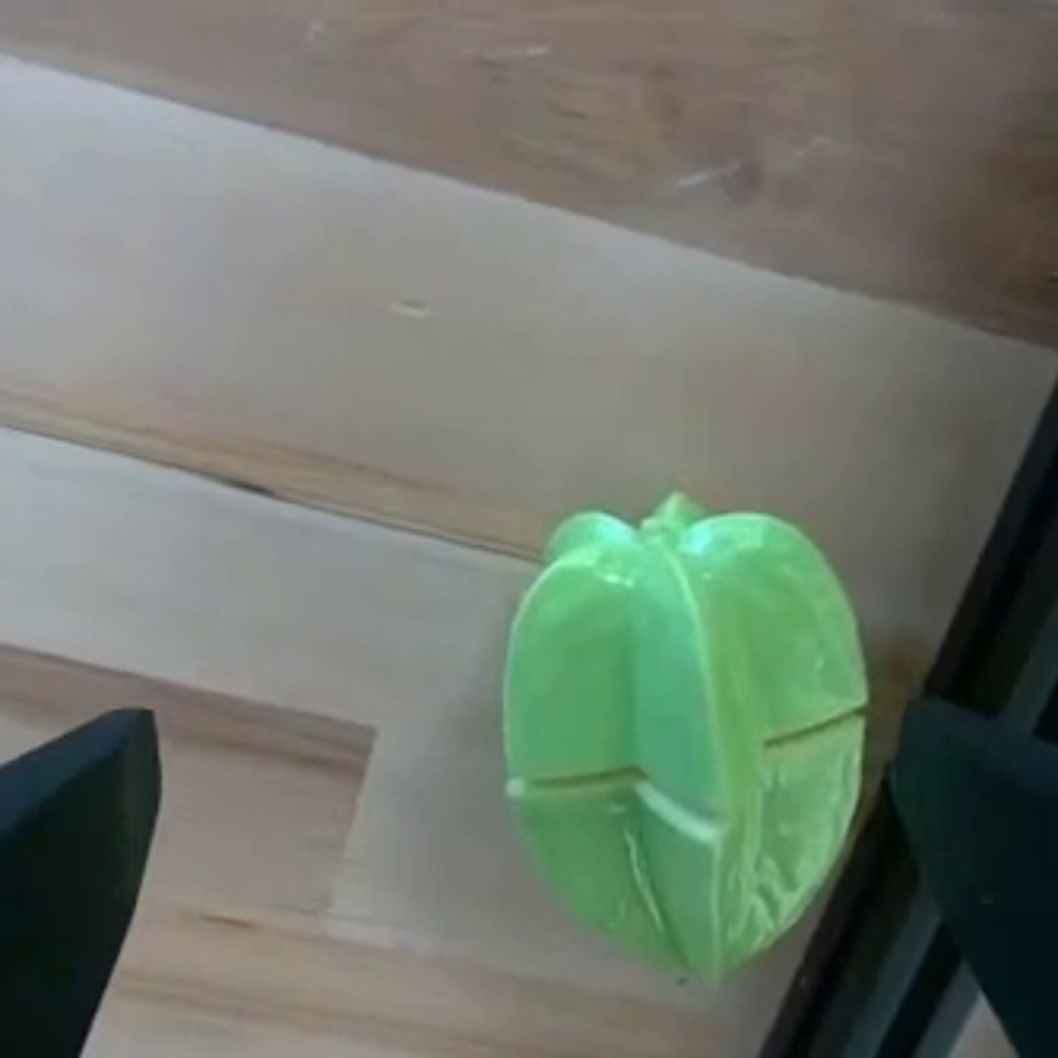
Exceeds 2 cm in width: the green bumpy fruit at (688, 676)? yes
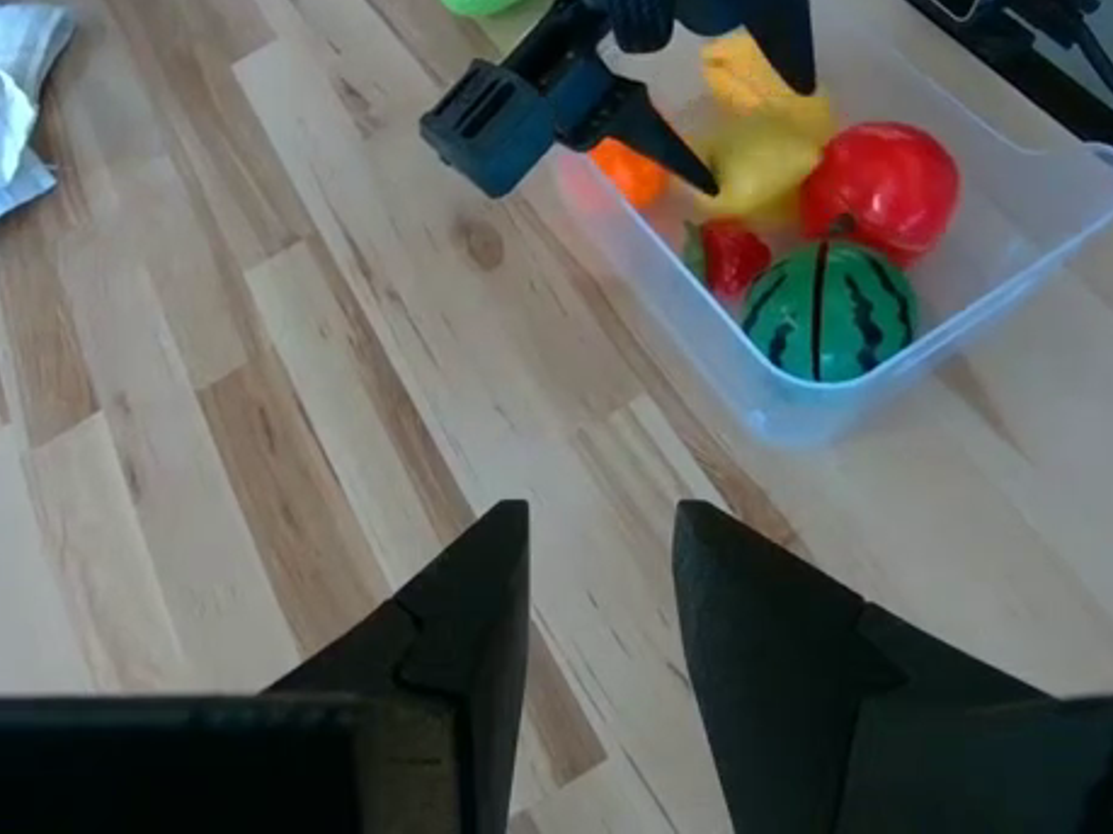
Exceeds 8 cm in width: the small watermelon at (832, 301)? no
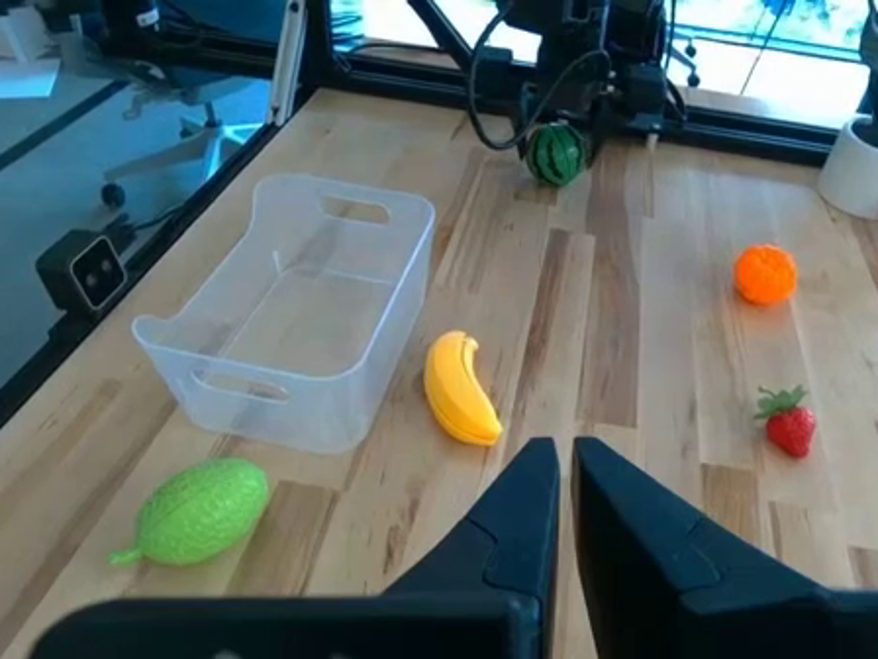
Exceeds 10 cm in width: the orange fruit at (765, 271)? no
